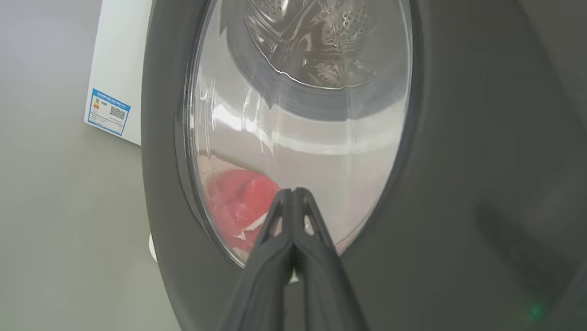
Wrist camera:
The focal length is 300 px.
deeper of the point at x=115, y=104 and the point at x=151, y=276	The point at x=151, y=276
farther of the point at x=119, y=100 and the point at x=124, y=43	The point at x=119, y=100
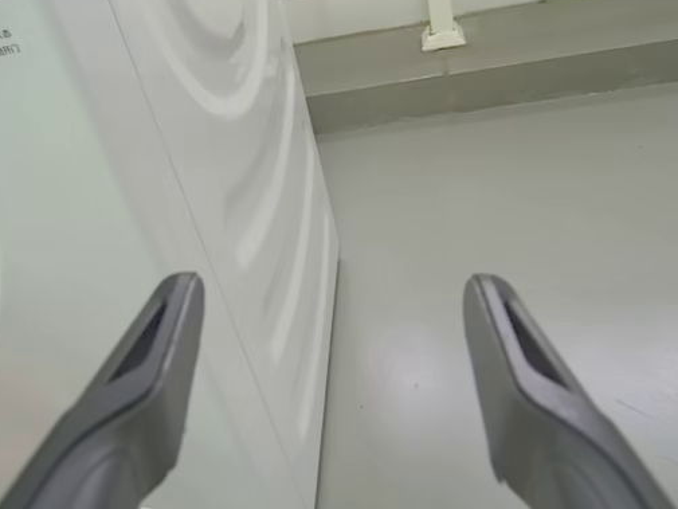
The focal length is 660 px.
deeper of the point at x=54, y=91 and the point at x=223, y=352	The point at x=223, y=352
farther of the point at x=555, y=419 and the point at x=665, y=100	The point at x=665, y=100
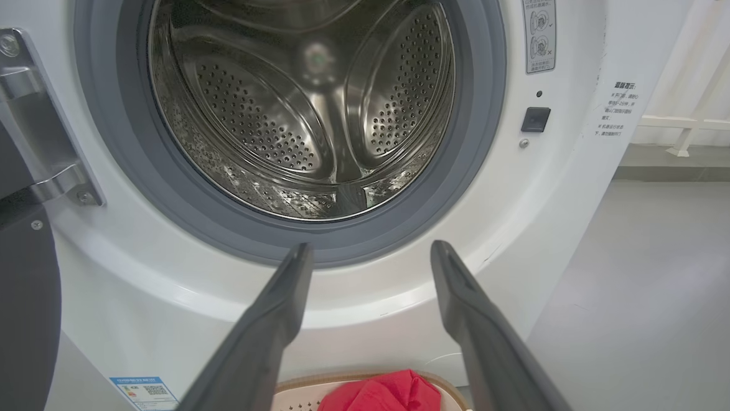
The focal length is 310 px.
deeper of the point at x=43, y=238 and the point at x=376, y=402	The point at x=376, y=402
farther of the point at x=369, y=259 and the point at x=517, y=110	The point at x=369, y=259
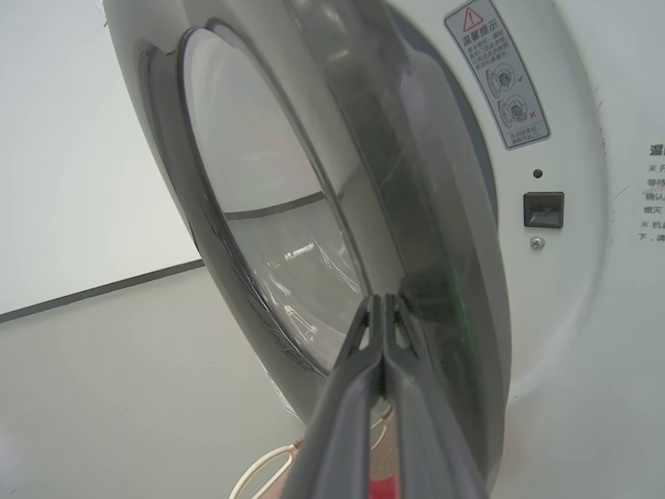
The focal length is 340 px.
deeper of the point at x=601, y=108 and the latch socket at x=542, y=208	The latch socket at x=542, y=208
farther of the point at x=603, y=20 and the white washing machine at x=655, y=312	The white washing machine at x=655, y=312
